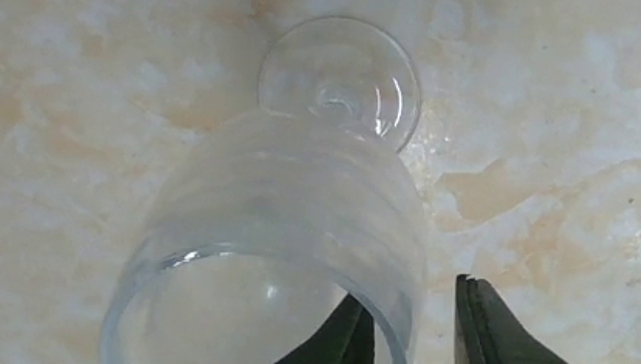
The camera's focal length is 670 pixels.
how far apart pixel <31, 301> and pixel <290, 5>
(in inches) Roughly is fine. approx 8in
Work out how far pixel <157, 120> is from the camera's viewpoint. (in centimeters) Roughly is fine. The depth is 30cm.
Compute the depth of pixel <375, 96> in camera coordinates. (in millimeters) 286mm from the camera.
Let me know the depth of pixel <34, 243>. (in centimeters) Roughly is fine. It's about 34cm away.
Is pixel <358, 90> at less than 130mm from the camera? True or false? false
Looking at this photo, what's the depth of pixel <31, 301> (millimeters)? Pixel <31, 301> sits about 353mm away.
